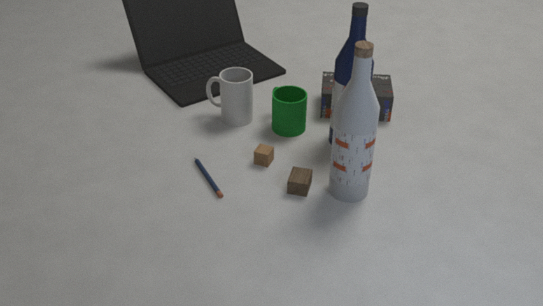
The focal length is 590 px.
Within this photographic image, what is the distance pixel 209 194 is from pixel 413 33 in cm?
89.5

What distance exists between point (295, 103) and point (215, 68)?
34.7 cm

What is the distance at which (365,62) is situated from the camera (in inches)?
37.47

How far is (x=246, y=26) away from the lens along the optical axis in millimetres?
1726

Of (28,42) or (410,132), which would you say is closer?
(410,132)

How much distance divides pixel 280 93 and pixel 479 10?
0.901m

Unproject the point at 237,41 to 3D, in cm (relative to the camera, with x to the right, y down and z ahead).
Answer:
(-9.2, -30.2, 160.8)

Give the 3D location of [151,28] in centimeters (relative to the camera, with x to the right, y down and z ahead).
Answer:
(-30.1, -31.2, 147.9)

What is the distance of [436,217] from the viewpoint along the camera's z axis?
106.4 cm

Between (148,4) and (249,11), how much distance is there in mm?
428

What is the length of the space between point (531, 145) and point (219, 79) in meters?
0.676

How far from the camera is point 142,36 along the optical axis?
147.0 centimetres

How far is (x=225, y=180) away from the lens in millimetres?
1143

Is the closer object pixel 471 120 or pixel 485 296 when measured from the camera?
pixel 485 296

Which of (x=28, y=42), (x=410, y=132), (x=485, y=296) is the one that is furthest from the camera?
(x=28, y=42)

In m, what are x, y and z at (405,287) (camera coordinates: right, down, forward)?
(0.212, 0.211, 0.932)

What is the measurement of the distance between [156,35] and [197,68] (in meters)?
0.132

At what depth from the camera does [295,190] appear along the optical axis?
3.622 feet

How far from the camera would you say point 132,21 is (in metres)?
1.453

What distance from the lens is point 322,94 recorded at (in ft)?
4.243

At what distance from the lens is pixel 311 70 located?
1511mm

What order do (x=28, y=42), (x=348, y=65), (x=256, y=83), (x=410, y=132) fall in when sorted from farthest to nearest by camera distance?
(x=28, y=42) → (x=256, y=83) → (x=410, y=132) → (x=348, y=65)
